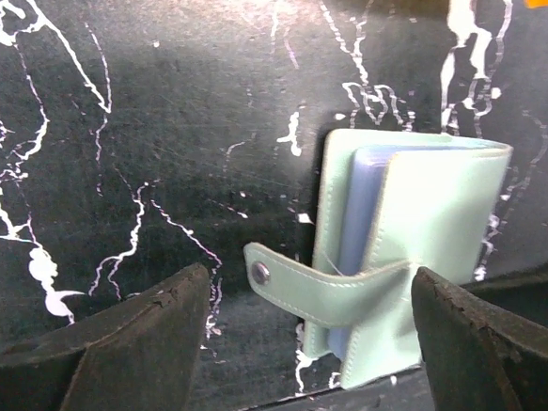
Input: If every pixel's x were replaced by width minus x, which side would the card holder at [440, 188] land on, left or right?
Output: Left.
Input: Would shoving the card holder at [440, 188] rightward bring it closer to the middle of the picture?
Output: No.
